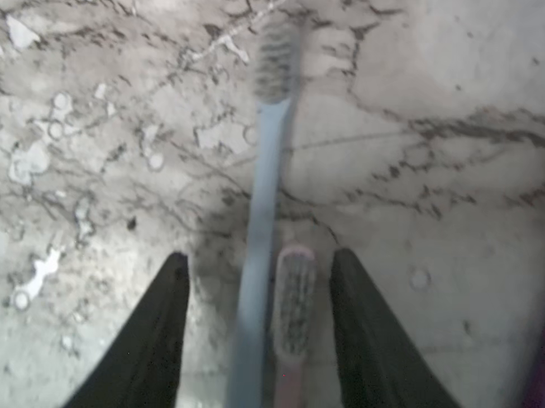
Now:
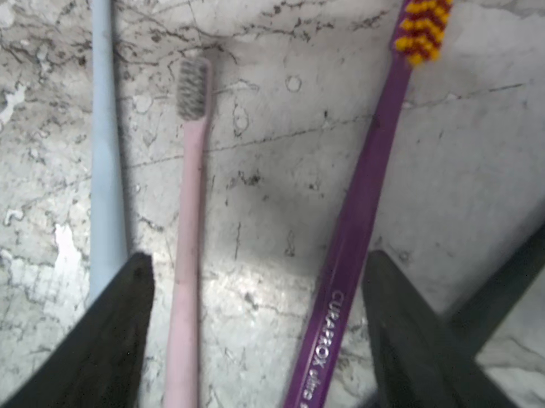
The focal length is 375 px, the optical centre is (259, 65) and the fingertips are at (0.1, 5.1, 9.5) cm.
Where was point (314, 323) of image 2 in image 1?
out of view
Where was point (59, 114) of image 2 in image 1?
[100, 293]
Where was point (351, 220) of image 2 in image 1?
out of view
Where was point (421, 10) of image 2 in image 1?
out of view
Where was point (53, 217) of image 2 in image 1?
out of view
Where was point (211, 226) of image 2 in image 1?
out of view
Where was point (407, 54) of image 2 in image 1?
out of view
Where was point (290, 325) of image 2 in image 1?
out of view
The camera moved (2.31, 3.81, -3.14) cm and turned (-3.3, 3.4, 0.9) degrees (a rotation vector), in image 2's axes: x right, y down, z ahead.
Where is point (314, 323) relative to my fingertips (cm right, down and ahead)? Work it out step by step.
Same point in image 1: out of view, so can't triangulate
Estimated depth ≈ 12.1 cm
Right of the camera ≈ 1.8 cm
Down from the camera ≈ 7.8 cm
Offset = (right, down, depth) - fingertips = (1.8, 7.8, 12.1) - (0.1, 5.1, 9.5) = (1.7, 2.7, 2.6) cm
Would closing now pinch that exact spot? no
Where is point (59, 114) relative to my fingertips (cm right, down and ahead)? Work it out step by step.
Same point in image 1: (100, 293)
Lens distortion: small
Corrected for the turn = (100, 293) rotated by (3.3, -3.4, -0.9) degrees = (82, 273)
Shift in y = 273 - 114 = 159 px
Pixels from centre = 273 - 65 = 208 px
Depth = (focal length * move down - pixels from centre * move ahead) / shift = (375 * 3.81 - 208 * (-3.14)) / 159 = (1428.75 - (-653.12)) / 159 = 2081.87 / 159 = 13.1 cm
Right of the camera = (x - centre x) * depth / focal length = (59 - 259) * 13.1 / 375 = -7.0 cm
Down from the camera = (y - centre y) * depth / focal length = (114 - 65) * 13.1 / 375 = 1.7 cm
Offset = (right, down, depth) - fingertips = (-7.0, 1.7, 13.1) - (0.1, 5.1, 9.5) = (-7.1, -3.4, 3.6) cm
Would closing now pinch that exact spot? no
